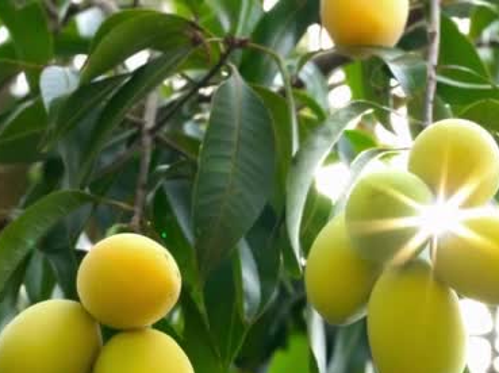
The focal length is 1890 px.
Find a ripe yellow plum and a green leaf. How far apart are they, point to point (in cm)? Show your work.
Ripe yellow plum: pixel (415, 334), depth ≈ 72.4 cm
Green leaf: pixel (231, 172), depth ≈ 80.8 cm
Difference in the image plane ≈ 9.7 cm
Depth difference = 80.8 - 72.4 = 8.4 cm
Distance = √(difference in the image plane² + depth difference²) = √(9.7² + 8.4²) = 12.8 cm
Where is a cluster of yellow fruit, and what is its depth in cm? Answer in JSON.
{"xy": [411, 284], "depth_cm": 72.8}
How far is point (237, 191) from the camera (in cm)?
80.3
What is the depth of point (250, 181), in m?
0.811
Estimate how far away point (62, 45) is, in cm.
112.7
